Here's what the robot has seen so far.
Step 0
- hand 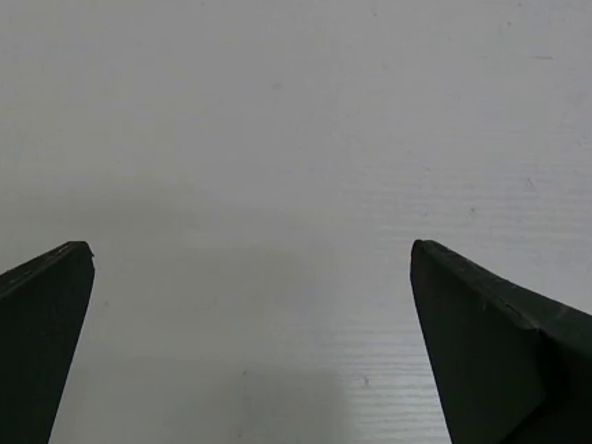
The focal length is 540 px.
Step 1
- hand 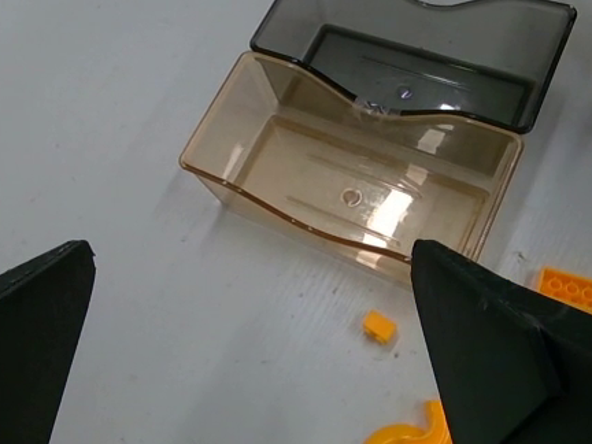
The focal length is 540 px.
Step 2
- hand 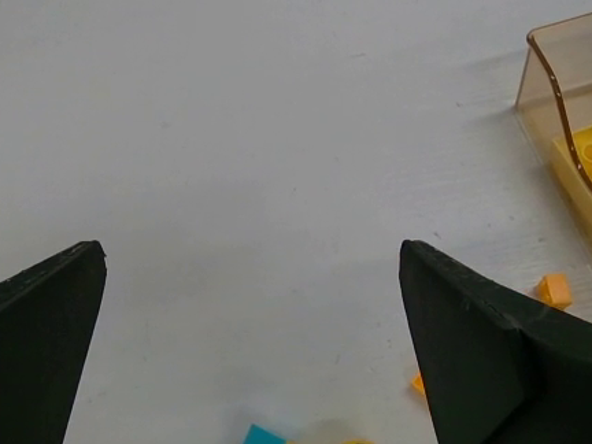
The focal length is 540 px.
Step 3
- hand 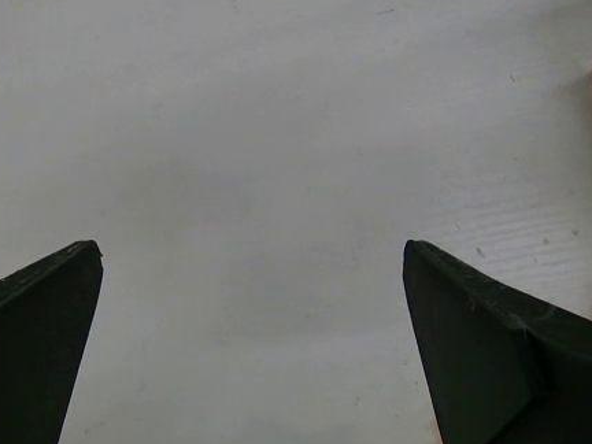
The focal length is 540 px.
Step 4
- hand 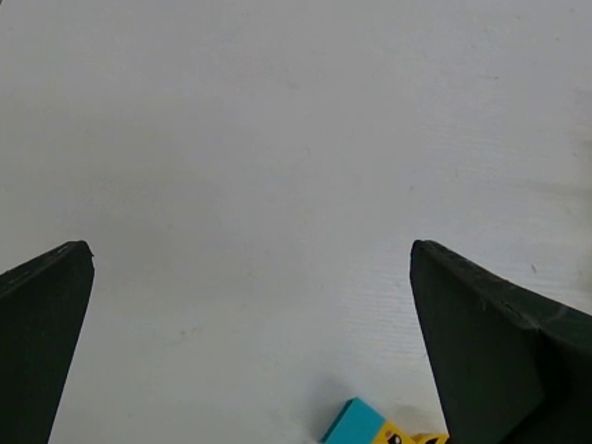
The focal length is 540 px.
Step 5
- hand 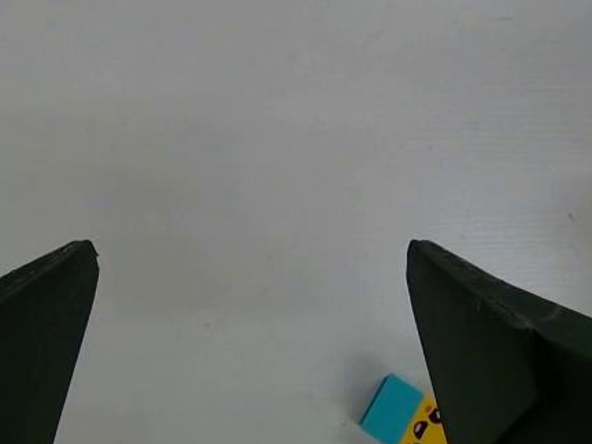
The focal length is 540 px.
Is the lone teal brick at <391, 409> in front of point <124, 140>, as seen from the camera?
Yes.
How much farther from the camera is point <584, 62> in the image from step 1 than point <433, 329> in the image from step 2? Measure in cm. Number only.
21.3
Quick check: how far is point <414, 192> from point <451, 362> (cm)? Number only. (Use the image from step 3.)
17.4
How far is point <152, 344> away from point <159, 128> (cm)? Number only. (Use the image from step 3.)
13.0
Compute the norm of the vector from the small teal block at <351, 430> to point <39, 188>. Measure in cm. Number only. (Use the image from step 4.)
25.7
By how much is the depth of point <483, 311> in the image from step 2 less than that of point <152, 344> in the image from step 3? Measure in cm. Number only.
19.9
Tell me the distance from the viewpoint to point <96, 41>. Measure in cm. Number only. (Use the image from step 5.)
39.7
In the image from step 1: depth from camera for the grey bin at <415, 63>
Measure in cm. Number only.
35.5
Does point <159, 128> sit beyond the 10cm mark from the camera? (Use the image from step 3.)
Yes.
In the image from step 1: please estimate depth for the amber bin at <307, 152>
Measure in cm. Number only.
34.6
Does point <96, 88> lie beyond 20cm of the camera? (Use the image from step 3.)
Yes.
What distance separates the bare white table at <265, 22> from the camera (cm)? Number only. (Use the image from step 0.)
29.3
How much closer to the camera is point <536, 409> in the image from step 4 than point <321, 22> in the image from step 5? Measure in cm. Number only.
30.0
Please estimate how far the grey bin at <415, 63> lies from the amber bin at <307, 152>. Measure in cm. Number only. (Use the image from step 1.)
9.4
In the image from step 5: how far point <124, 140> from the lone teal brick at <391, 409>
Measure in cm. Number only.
24.4
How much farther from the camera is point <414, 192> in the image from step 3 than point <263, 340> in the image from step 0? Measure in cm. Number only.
6.8
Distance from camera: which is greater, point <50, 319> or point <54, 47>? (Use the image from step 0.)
point <54, 47>
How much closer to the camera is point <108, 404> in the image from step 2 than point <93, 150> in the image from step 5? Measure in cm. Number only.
5.6
